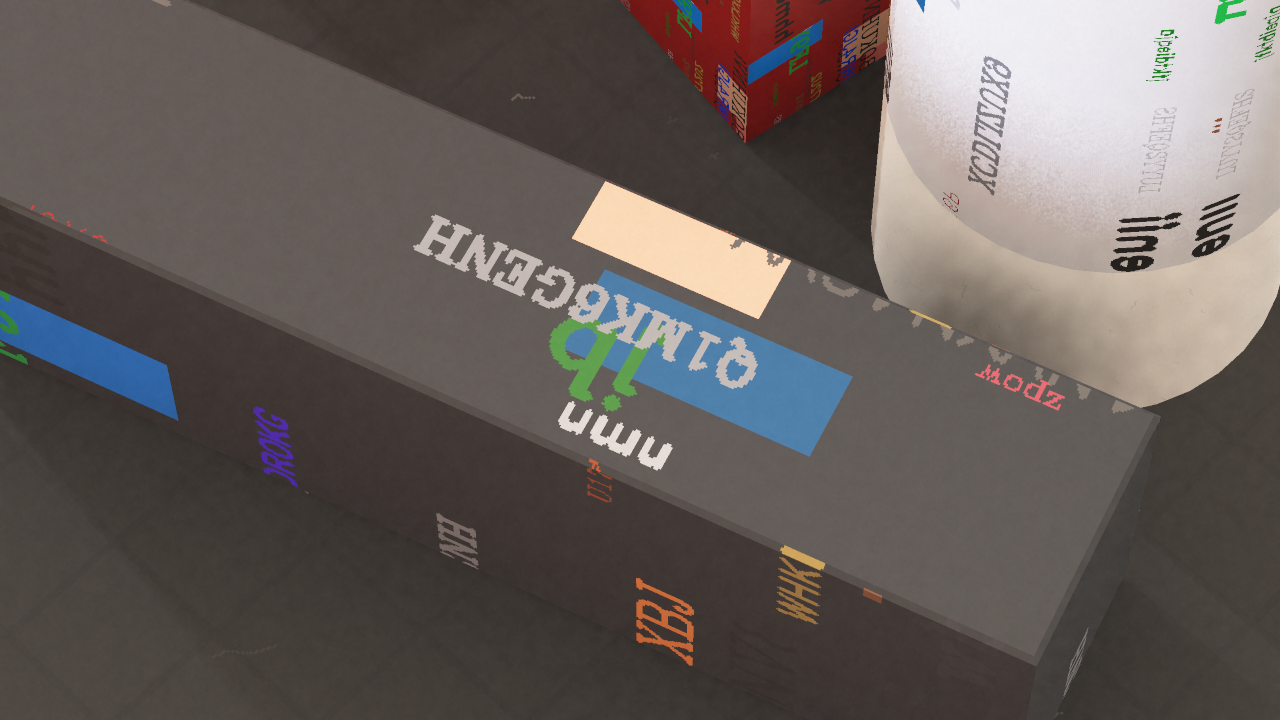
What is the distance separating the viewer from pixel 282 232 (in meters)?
0.549

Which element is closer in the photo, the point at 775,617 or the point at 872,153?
the point at 775,617

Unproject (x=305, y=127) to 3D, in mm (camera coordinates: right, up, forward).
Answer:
(-45, 31, 557)

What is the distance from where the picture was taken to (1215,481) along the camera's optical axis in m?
0.584

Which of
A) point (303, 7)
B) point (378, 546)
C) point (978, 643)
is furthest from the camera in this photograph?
point (303, 7)

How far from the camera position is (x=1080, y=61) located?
51.2 cm

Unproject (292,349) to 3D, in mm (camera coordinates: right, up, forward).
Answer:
(-46, 1, 546)

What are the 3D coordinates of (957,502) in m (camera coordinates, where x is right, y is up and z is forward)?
(0.040, -0.018, 0.529)

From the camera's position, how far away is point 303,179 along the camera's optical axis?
1.813 ft

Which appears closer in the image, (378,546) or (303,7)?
(378,546)

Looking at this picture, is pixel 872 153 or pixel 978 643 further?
pixel 872 153

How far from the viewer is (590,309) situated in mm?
543

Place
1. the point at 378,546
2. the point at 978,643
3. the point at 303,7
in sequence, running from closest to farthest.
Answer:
the point at 978,643 < the point at 378,546 < the point at 303,7

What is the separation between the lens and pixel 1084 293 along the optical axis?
56.0cm

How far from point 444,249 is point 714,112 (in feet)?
0.260

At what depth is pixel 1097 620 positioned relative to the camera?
567 mm

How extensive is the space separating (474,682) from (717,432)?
0.059 meters

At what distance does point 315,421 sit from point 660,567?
2.05 inches

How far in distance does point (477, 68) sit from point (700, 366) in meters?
0.096

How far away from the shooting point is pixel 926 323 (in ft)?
1.778

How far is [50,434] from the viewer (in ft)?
1.930

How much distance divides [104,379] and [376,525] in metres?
0.043
